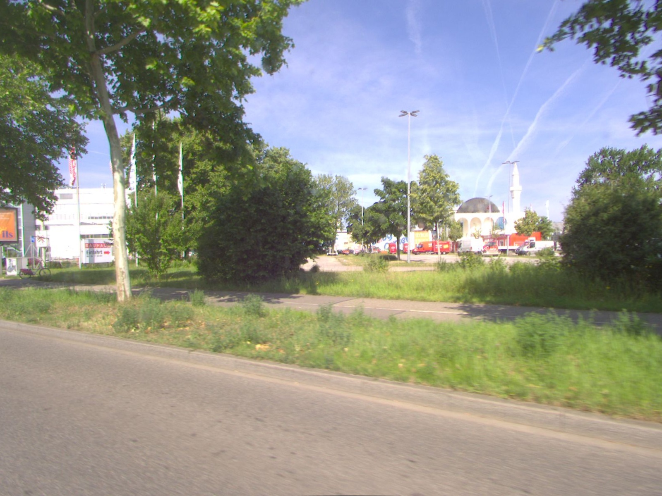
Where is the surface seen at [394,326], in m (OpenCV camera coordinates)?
(1.15, 1.38, 7.35)

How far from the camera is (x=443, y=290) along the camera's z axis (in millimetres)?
12989

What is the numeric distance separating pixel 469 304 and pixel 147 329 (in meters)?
8.16

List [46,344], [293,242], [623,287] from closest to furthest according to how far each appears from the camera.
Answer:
1. [46,344]
2. [623,287]
3. [293,242]

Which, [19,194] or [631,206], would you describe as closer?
[631,206]

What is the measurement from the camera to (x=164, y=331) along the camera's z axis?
25.3 ft

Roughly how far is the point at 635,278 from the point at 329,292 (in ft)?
30.7

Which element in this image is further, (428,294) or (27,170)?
(27,170)

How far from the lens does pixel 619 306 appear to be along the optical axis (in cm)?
983

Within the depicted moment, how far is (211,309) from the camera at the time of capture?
10.6 meters

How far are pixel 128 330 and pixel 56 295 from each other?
8605 mm

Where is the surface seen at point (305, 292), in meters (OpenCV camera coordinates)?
(-0.95, 1.62, 15.22)

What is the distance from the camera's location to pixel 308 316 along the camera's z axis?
9645 millimetres

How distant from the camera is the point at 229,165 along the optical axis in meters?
13.1

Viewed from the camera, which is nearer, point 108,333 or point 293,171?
point 108,333

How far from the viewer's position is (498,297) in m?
12.0

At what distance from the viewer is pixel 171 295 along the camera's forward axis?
51.9ft

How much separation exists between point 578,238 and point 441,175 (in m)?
9.77

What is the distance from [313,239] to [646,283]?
11.6m

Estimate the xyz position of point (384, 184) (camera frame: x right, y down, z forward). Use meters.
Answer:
(5.05, -5.79, 38.28)

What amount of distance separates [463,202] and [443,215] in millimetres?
1757

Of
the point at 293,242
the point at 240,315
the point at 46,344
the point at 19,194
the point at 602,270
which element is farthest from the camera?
the point at 19,194

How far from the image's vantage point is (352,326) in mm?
7933
